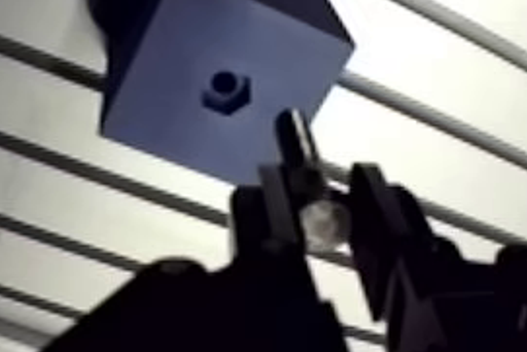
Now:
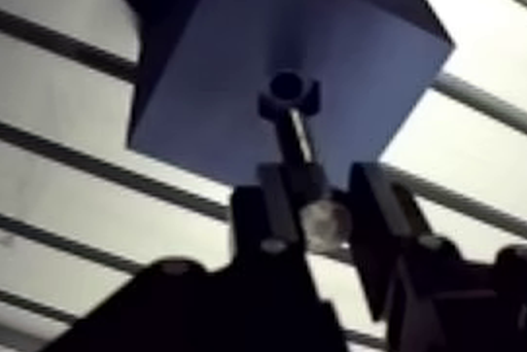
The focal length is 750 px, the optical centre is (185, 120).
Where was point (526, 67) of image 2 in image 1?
[433, 71]
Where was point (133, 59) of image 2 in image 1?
[100, 71]
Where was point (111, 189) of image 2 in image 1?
[87, 186]
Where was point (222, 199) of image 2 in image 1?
[177, 191]
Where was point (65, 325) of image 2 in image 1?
[51, 315]
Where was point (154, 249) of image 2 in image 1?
[120, 238]
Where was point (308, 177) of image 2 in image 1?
moved
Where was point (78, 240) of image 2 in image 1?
[54, 231]
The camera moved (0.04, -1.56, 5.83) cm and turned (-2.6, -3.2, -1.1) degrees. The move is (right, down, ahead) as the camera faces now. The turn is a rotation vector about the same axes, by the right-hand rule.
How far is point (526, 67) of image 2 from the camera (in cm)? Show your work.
Same point in image 1: (433, 71)
Lens distortion: too large to triangulate
Estimated depth: about 28.8 cm
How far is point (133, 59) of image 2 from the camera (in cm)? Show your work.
Same point in image 1: (100, 71)
Lens distortion: small
Without the rotation = (100, 71) rotated by (2.6, 3.2, 1.1) degrees = (143, 36)
Disparity in y = 36 - 59 = -23 px
Pixels from centre = 36 - 120 = -84 px
Depth = (focal length * move down - pixels from centre * move ahead) / disparity = (750 * (-1.56) - (-84) * 5.83) / (-23) = (-1170 - (-489.72)) / (-23) = -680.28 / (-23) = 29.6 cm
